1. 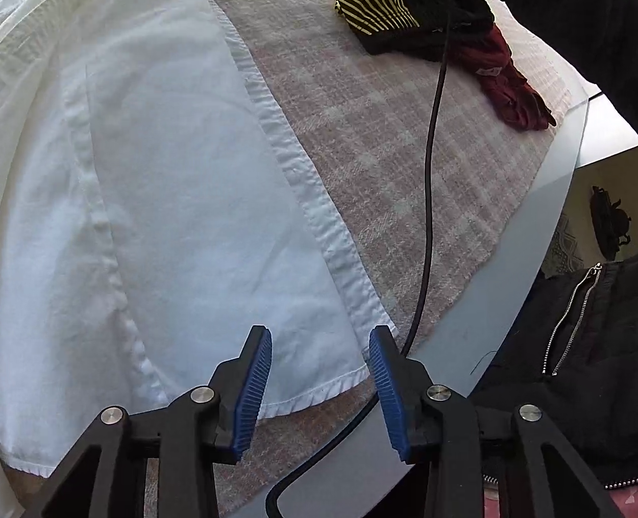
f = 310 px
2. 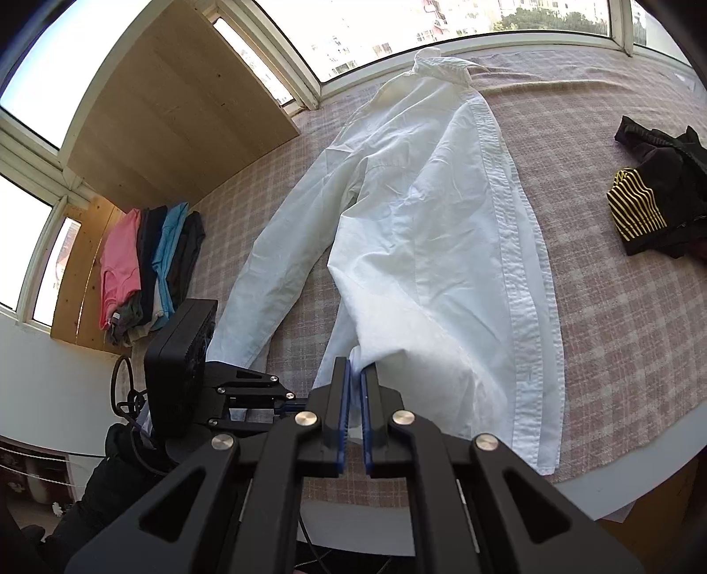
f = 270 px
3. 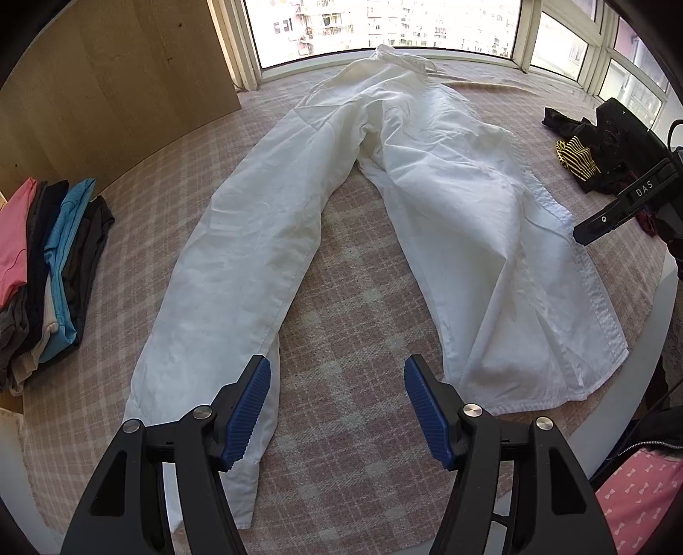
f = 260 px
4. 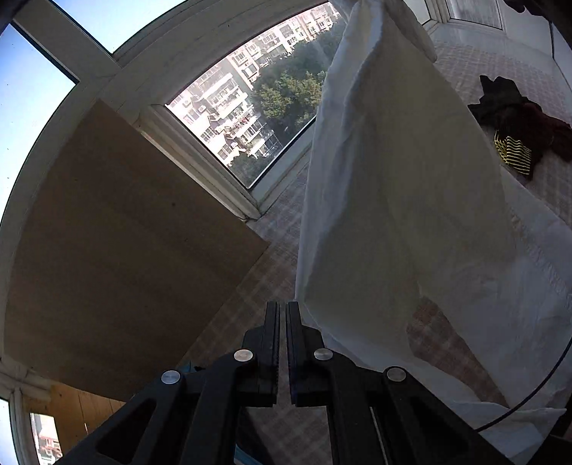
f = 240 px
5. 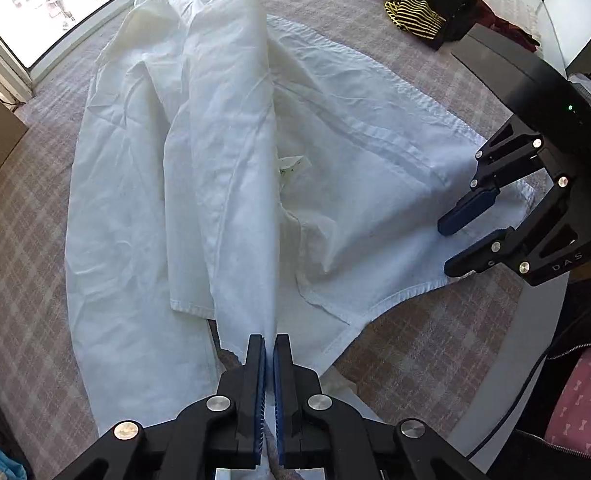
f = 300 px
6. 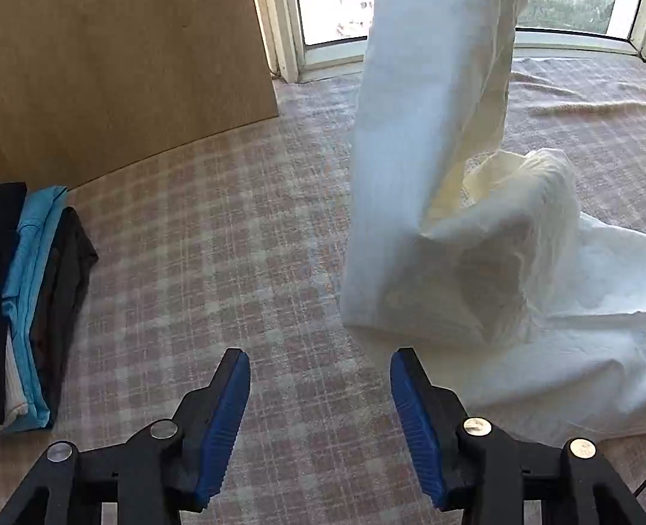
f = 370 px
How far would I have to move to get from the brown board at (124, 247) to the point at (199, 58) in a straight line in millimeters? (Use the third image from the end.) 316
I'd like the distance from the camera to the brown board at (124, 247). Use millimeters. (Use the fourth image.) 289
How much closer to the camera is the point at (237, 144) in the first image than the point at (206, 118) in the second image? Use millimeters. 194
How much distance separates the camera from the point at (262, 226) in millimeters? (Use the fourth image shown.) 497
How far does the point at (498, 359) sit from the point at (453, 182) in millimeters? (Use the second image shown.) 175
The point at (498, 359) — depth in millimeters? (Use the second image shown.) 184
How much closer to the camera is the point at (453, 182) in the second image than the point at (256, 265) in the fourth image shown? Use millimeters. 207
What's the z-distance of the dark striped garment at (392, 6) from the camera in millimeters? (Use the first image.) 208
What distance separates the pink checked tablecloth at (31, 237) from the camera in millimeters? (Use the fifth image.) 212
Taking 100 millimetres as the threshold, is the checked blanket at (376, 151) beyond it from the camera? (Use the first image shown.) yes
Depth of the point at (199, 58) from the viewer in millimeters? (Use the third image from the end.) 278
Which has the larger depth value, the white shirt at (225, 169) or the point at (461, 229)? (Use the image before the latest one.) point at (461, 229)
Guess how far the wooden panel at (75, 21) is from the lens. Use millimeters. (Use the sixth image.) 266
